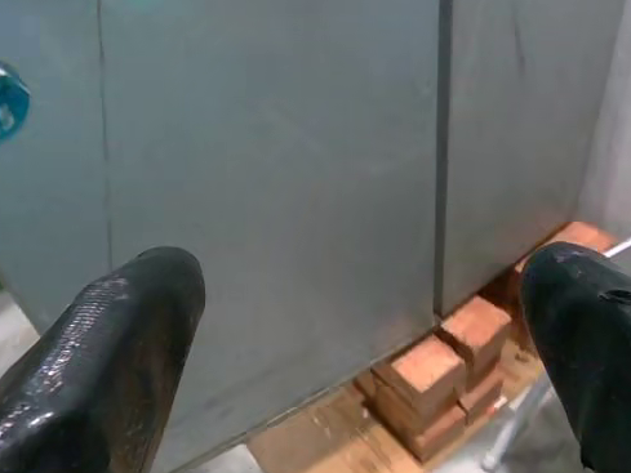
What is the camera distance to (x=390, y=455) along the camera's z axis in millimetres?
863

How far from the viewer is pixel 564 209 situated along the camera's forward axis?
926 millimetres

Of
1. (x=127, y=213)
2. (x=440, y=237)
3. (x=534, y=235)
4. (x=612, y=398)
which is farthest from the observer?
(x=534, y=235)

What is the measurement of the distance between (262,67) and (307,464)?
676 millimetres

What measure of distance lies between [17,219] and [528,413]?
718 millimetres

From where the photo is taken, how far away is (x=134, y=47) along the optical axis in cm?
37.5

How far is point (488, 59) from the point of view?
610 millimetres

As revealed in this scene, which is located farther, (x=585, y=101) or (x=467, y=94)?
(x=585, y=101)

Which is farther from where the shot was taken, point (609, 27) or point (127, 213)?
point (609, 27)

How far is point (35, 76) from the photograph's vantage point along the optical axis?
1.136ft

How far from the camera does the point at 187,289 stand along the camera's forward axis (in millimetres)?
93

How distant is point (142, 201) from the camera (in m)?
0.431

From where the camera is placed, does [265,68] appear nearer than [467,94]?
Yes

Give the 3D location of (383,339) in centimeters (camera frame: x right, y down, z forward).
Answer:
(9.9, 14.9, 76.0)

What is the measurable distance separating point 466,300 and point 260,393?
1.243 ft

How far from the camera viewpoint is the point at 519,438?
0.850 meters

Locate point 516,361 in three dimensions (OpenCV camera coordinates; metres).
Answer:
(0.366, 0.228, 0.943)

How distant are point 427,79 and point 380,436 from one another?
0.608 m

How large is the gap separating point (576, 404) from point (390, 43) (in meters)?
0.492

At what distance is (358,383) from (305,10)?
68.4 centimetres

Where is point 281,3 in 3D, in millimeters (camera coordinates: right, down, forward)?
(-27, -191, 433)

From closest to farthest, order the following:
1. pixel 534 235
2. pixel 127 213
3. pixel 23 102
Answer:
1. pixel 23 102
2. pixel 127 213
3. pixel 534 235

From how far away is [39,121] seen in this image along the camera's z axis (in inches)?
14.14
